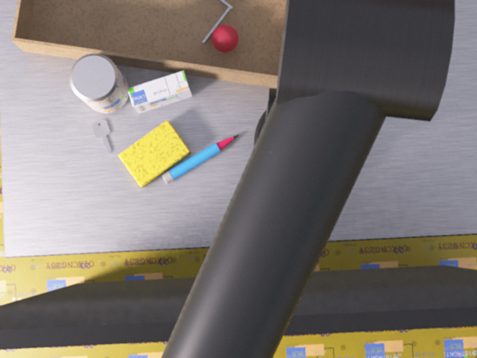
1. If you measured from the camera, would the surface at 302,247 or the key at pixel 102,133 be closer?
The surface at 302,247
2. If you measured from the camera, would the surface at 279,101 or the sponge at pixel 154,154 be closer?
The surface at 279,101
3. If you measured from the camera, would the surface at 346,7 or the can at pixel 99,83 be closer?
The surface at 346,7
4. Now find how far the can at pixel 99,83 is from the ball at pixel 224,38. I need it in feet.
0.7 feet
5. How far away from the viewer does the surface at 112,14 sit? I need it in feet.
4.4 feet
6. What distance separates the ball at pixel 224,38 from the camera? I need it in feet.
4.3 feet
